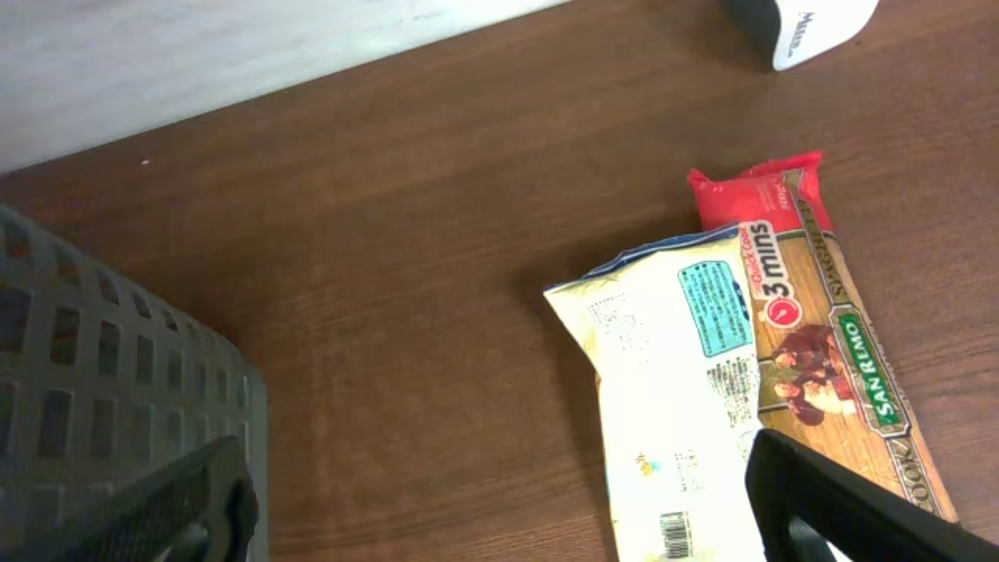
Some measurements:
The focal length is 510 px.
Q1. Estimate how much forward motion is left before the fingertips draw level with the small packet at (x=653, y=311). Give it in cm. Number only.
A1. 21.3

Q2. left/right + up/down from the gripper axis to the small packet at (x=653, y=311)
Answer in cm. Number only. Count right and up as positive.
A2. (9.8, -8.8)

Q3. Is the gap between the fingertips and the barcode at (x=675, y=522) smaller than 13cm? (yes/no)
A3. no

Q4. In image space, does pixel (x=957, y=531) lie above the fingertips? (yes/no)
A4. no

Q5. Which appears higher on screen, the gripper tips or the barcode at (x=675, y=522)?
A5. the gripper tips

